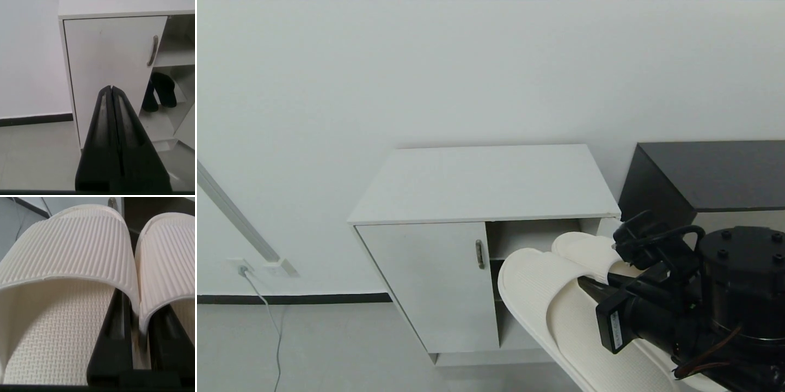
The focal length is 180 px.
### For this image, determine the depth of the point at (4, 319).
184 mm from the camera.

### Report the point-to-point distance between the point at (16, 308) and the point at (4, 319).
Estimated: 15 mm.

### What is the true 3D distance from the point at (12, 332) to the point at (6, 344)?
approx 12 mm

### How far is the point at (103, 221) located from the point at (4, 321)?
Estimated: 136 mm.

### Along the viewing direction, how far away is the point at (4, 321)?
I'd estimate 184 mm.

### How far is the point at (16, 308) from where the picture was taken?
185 mm, roughly.

